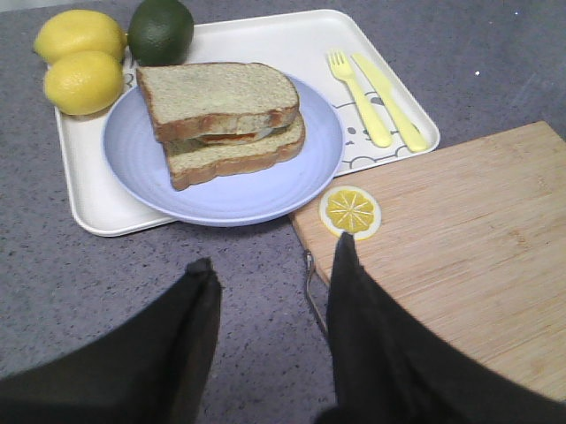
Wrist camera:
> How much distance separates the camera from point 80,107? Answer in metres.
0.421 metres
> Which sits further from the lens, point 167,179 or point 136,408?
point 167,179
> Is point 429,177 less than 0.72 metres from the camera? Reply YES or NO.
YES
